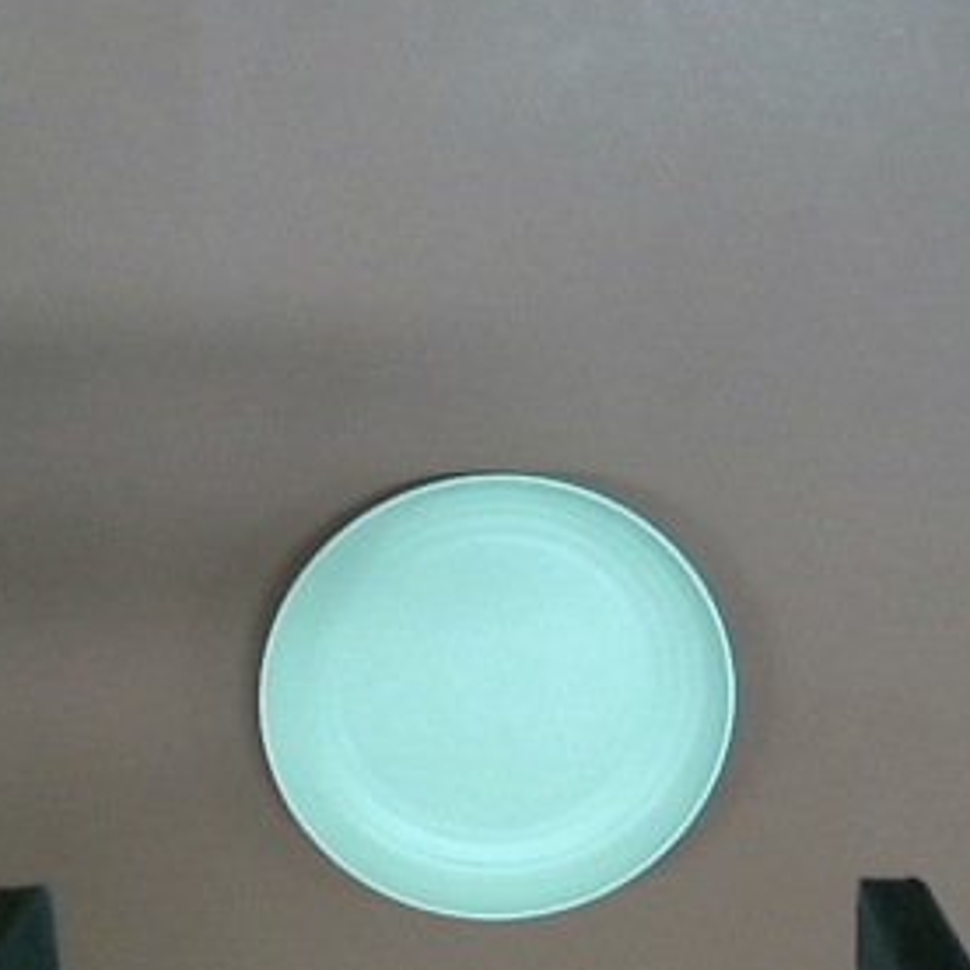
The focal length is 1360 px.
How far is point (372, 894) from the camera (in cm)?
68.5
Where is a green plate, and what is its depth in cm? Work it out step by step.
Pixel: (495, 695)
Endpoints: (260, 696), (737, 696)
Span in pixels = 737 - 260 = 477 px
Physical span ~ 22.7 cm
Distance from the camera = focal length * physical span / span in pixels = 1360 * 22.7 / 477 = 64.7 cm
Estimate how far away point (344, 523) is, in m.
0.645
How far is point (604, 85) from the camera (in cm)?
60.9
